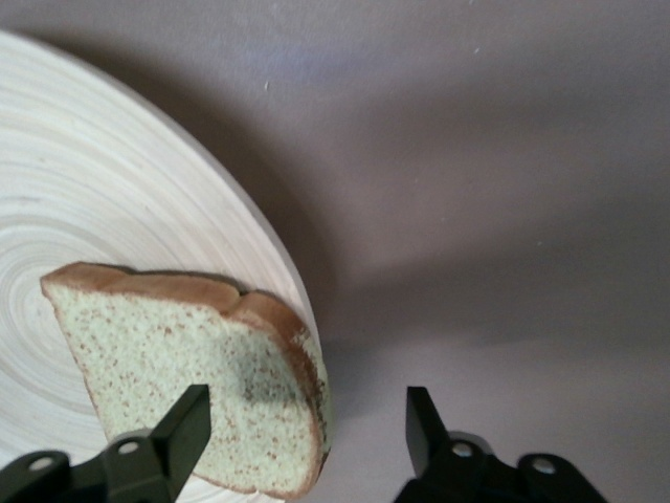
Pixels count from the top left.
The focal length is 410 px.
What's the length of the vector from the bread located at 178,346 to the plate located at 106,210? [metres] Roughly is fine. 0.07
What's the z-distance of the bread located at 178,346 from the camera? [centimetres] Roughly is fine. 17
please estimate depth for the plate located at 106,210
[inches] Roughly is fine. 7
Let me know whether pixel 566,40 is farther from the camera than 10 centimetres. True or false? true
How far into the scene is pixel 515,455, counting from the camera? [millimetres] 227
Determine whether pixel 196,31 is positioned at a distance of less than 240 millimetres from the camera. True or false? true
